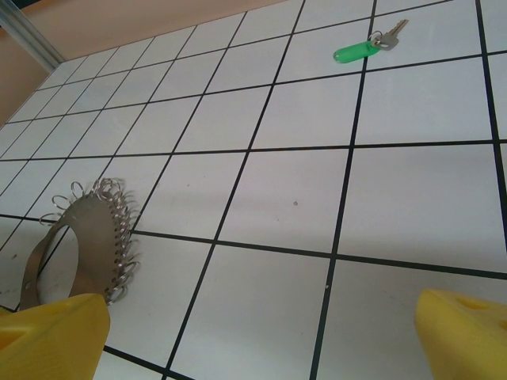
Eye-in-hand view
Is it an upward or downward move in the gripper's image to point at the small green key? Up
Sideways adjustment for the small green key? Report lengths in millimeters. 97mm to the right
